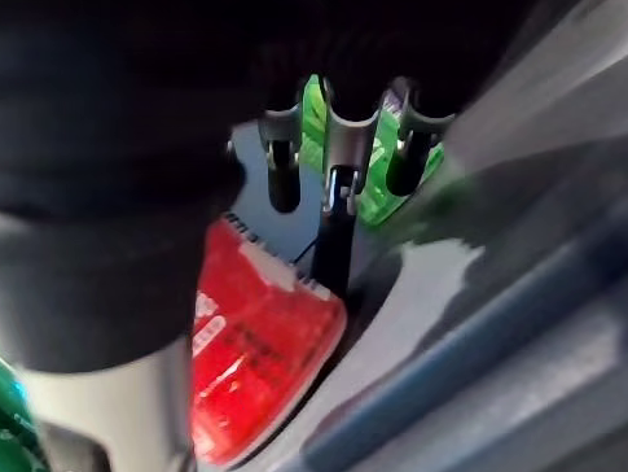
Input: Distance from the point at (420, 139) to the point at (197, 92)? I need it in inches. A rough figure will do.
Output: 4 in
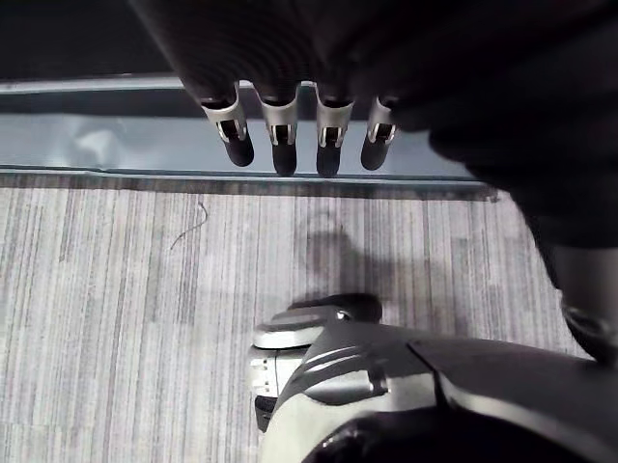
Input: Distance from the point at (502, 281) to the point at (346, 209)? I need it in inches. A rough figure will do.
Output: 13 in
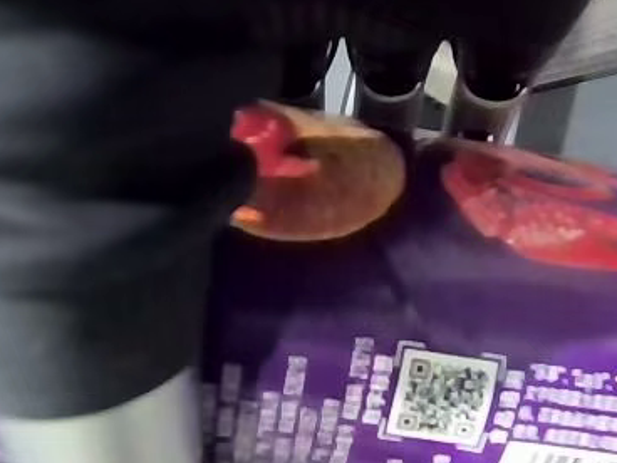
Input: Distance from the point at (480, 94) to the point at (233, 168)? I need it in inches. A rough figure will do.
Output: 3 in
